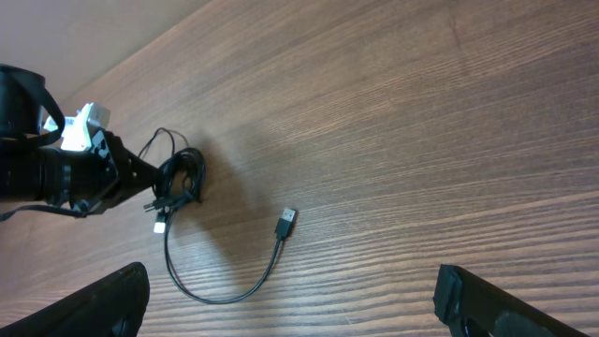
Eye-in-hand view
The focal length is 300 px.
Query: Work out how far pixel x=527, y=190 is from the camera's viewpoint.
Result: 9.1 inches
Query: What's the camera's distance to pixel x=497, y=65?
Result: 10.7 inches
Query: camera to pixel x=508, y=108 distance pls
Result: 10.1 inches
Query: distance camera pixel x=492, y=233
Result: 9.1 inches
